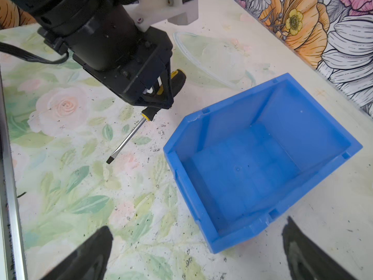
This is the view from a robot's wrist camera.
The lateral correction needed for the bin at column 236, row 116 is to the right.
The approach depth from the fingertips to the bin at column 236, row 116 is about 22.0 centimetres.
